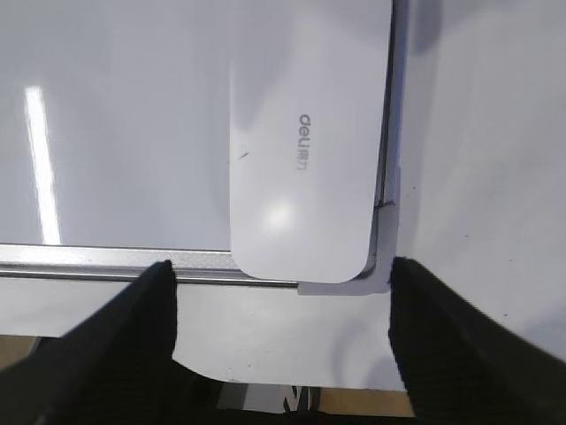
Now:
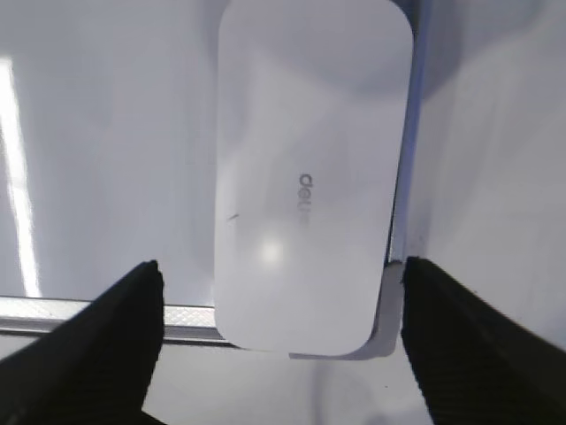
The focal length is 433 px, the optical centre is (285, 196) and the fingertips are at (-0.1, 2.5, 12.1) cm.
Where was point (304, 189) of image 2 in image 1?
[304, 127]
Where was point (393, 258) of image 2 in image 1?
[386, 199]
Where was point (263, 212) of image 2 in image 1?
[269, 153]
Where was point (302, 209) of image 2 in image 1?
[302, 146]
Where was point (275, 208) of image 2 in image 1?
[279, 148]
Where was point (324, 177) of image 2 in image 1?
[319, 119]
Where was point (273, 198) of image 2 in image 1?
[277, 138]
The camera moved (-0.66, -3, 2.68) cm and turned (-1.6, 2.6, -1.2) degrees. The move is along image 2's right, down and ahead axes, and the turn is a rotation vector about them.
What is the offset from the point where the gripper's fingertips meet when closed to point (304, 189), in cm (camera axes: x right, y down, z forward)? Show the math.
Same point in image 1: (304, 127)
Lens distortion: small
With the camera's turn undone = (304, 127) rotated by (1.6, -2.6, 1.2) degrees = (286, 115)
Parallax in y = 115 - 189 = -74 px
Pixels from centre = 115 - 196 = -81 px
Depth = (focal length × move down - pixels from centre × move ahead) / parallax = (433 × (-3) - (-81) × 2.68) / (-74) = (-1299 - (-217.08)) / (-74) = -1081.92 / (-74) = 14.6 cm
Right of the camera = (x - centre x) × depth / focal length = (304 - 285) × 14.6 / 433 = 0.6 cm
Down from the camera = (y - centre y) × depth / focal length = (189 - 196) × 14.6 / 433 = -0.2 cm
Offset = (right, down, depth) - fingertips = (0.6, -0.2, 14.6) - (-0.1, 2.5, 12.1) = (0.7, -2.7, 2.5) cm
Between the fingers? no
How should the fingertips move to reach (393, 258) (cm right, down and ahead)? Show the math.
Same point in image 1: (386, 199)
Lens distortion: small
With the camera's turn undone = (386, 199) rotated by (1.6, -2.6, 1.2) degrees = (366, 189)
Parallax in y = 189 - 258 = -69 px
Pixels from centre = 189 - 196 = -7 px
Depth = (focal length × move down - pixels from centre × move ahead) / parallax = (433 × (-3) - (-7) × 2.68) / (-69) = (-1299 - (-18.76)) / (-69) = -1280.24 / (-69) = 18.6 cm
Right of the camera = (x - centre x) × depth / focal length = (393 - 285) × 18.6 / 433 = 4.6 cm
Down from the camera = (y - centre y) × depth / focal length = (258 - 196) × 18.6 / 433 = 2.7 cm
Offset = (right, down, depth) - fingertips = (4.6, 2.7, 18.6) - (-0.1, 2.5, 12.1) = (4.7, 0.2, 6.5) cm
Between the fingers? no
